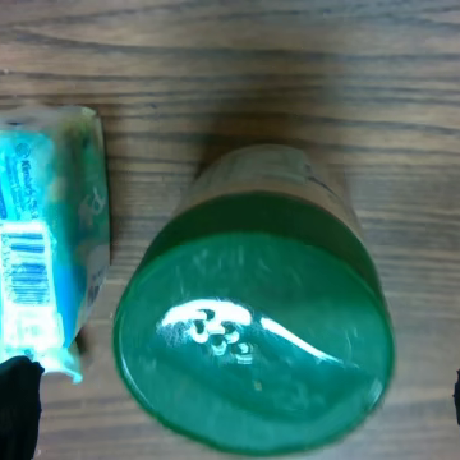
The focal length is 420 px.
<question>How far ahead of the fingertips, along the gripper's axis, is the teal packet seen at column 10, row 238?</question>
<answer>3.9 cm.</answer>
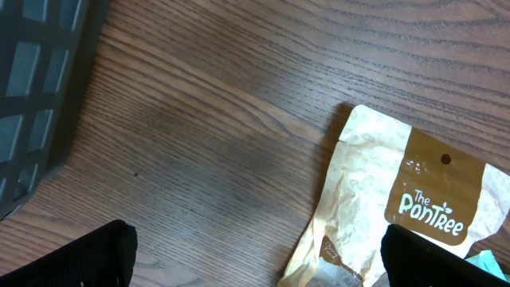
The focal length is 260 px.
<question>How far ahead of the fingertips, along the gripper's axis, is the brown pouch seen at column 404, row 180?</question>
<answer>7.4 cm.</answer>
